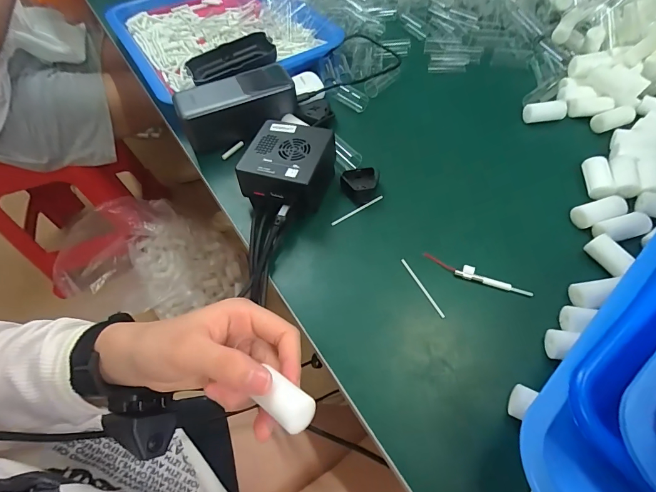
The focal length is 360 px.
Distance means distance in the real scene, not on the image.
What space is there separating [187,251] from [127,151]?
46.6cm

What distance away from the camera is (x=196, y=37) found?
1.774 feet

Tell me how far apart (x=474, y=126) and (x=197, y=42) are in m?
0.42

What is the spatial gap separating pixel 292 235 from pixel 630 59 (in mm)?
447

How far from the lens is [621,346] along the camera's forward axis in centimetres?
20.3

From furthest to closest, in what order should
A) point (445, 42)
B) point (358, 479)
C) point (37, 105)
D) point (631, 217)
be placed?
1. point (37, 105)
2. point (445, 42)
3. point (358, 479)
4. point (631, 217)

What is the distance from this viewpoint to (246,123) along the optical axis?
40.1 cm

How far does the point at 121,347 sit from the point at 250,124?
0.885ft

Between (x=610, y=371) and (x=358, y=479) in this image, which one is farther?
(x=358, y=479)

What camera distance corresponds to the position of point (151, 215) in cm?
96.7

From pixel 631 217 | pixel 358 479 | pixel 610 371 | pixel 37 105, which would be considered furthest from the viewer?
pixel 37 105

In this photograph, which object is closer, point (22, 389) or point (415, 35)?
point (22, 389)

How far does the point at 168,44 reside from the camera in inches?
20.92

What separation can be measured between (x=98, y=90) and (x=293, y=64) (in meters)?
0.59

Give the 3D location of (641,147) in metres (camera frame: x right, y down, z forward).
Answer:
(0.307, -0.097, 0.349)

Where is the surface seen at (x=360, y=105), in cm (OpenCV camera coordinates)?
(3.9, -17.1, 43.3)

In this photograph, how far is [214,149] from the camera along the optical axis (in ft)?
1.36

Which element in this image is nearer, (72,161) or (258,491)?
(258,491)

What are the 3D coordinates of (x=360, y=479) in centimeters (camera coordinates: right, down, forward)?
(3.4, 24.0, 36.7)

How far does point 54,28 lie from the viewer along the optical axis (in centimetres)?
78.7

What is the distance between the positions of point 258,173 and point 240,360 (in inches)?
6.95

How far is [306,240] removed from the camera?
0.34 metres

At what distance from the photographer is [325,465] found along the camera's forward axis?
389mm
